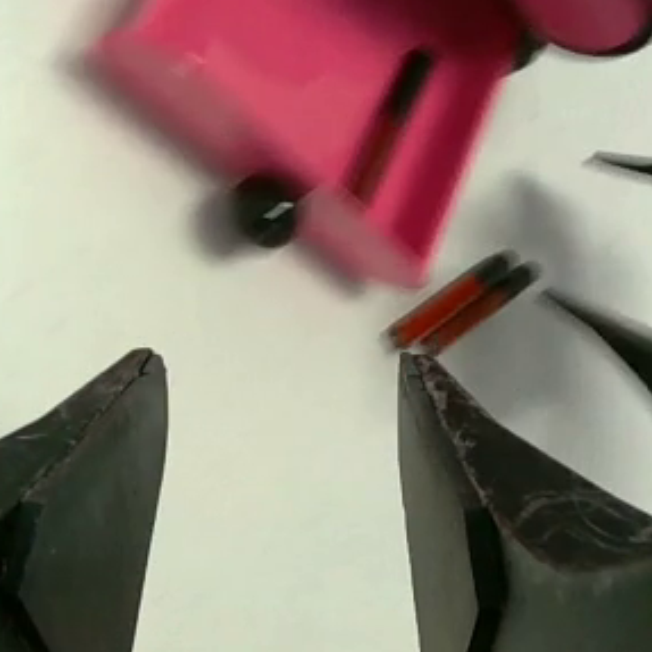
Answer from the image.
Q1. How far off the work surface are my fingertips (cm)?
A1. The fingertips are 16.8 cm off the work surface.

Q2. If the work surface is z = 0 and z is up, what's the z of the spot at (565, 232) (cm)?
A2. The spot at (565, 232) is 0.0 cm above the work surface.

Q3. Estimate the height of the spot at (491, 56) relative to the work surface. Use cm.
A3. Measured up from the work surface, the spot at (491, 56) is at 3.8 cm.

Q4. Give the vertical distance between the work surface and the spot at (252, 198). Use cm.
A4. Measured up from the work surface, the spot at (252, 198) is at 2.8 cm.

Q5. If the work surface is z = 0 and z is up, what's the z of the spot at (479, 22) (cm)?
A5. Relative to the work surface, the height of the spot at (479, 22) is 3.2 cm.

